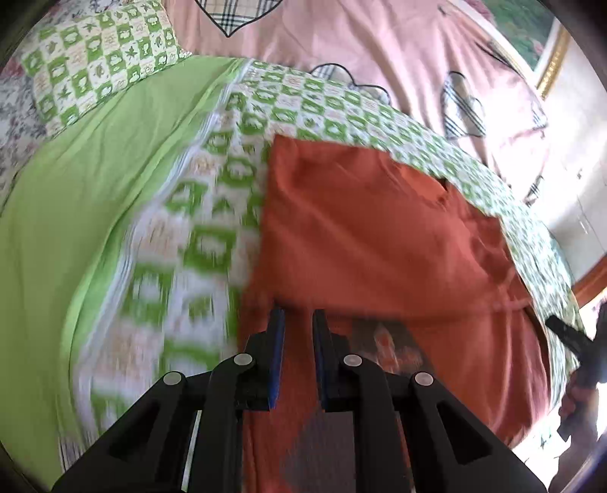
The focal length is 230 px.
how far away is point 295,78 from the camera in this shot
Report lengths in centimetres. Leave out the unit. 37.0
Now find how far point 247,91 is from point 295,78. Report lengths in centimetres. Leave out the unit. 13.1
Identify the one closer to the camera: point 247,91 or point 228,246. point 228,246
